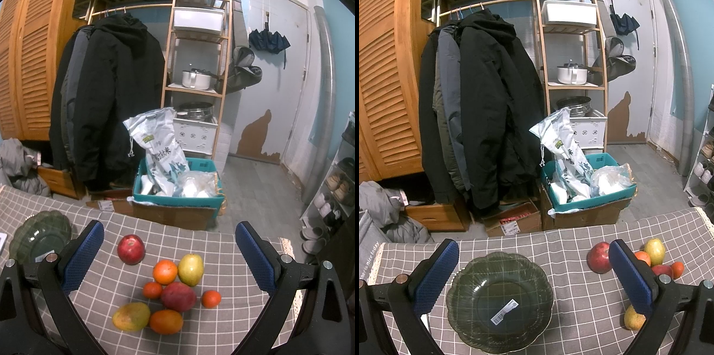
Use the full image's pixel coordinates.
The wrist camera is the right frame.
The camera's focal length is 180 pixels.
Operator: depth check: the yellow-green pear @ (655, 251) beyond the grey checked tablecloth @ (572, 328)?
Robot: Yes
Operator: Check whether the distance from the camera to the spot at pixel (486, 165) exceeds 10in.
Robot: Yes
Operator: Compare the depth of the red apple @ (599, 257) and the wooden shelf @ (578, 88); which is closer to the camera?
Robot: The red apple
